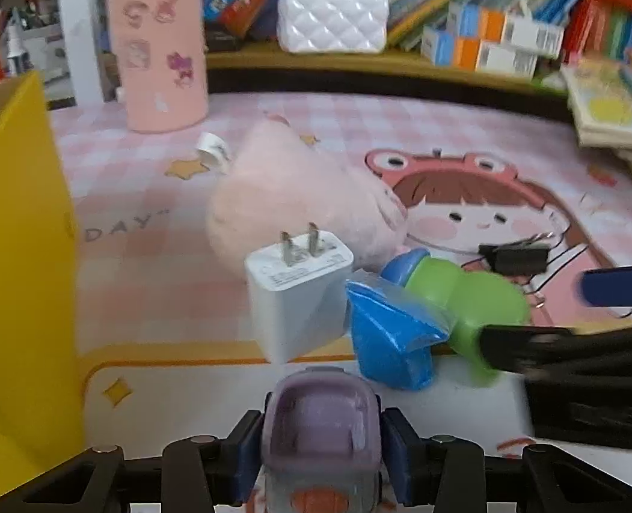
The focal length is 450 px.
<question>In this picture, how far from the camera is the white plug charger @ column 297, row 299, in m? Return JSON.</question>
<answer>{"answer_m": 0.185}</answer>
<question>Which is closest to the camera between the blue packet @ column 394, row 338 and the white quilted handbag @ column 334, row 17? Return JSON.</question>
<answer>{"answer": "blue packet"}</answer>
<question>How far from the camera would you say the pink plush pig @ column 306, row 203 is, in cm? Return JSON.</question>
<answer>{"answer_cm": 20.0}</answer>
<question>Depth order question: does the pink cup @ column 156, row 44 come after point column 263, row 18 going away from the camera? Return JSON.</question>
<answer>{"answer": false}</answer>
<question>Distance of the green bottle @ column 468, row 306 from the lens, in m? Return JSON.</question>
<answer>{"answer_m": 0.190}</answer>
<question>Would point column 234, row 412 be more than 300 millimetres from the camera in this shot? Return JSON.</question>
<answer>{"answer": false}</answer>
